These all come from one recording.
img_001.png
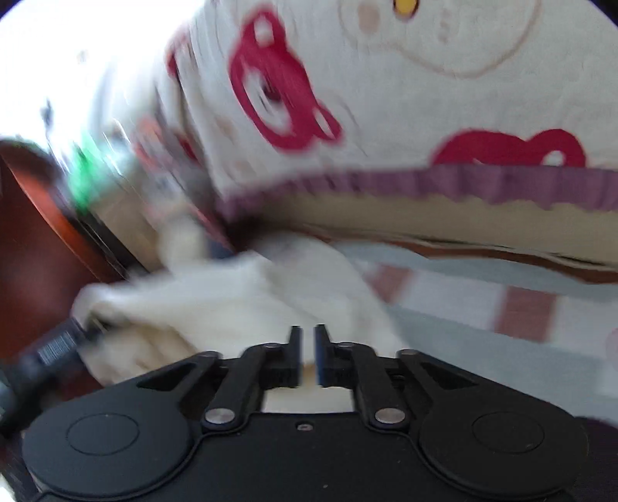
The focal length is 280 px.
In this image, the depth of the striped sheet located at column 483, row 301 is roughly 28.4 cm.
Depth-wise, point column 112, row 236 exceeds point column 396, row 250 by 24.2 cm.
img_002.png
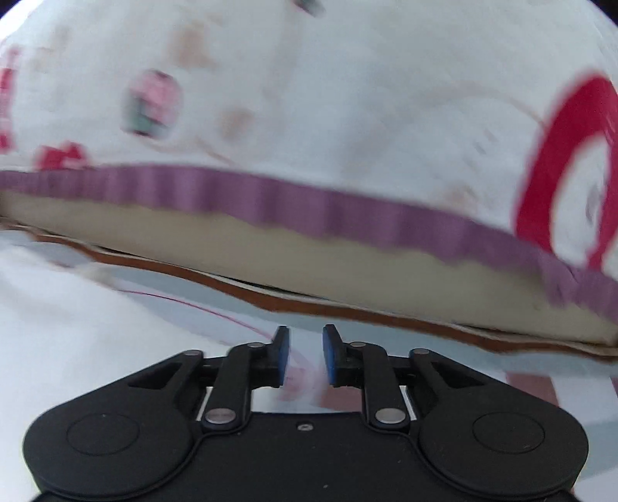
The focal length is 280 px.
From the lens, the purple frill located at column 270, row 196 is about 24.5 cm away.
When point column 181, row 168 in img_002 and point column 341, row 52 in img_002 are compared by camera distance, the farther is point column 181, row 168 in img_002.
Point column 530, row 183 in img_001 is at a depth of 22.1 cm.
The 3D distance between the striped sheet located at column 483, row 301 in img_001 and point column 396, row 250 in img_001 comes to 17.7 cm.
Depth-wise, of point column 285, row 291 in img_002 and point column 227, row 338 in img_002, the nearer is point column 227, row 338 in img_002.
